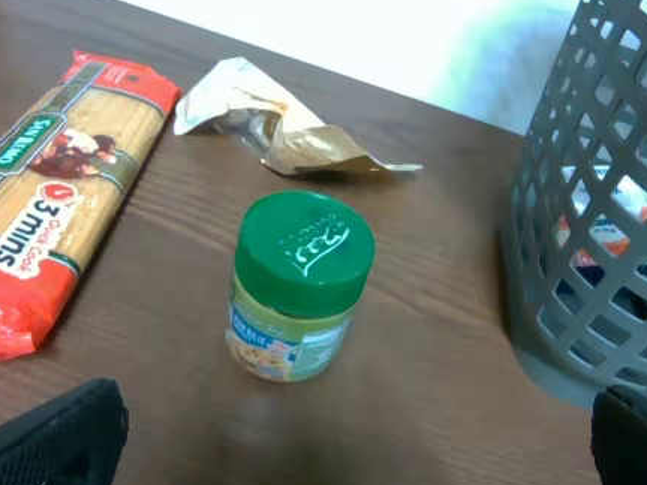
What depth would a depth sensor at the camera report for point [192, 177]? -> About 384 millimetres from the camera.
How far off is point [613, 361] from whoever took this picture? -> It's about 261 millimetres away.
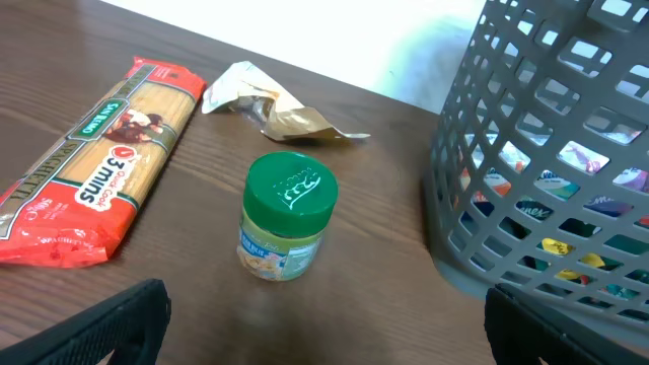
What depth would a depth sensor at the camera report for point [139, 266]? -> About 243 millimetres from the camera.
How far off is point [254, 74] from whoever took this picture? -> It's about 416 millimetres away.
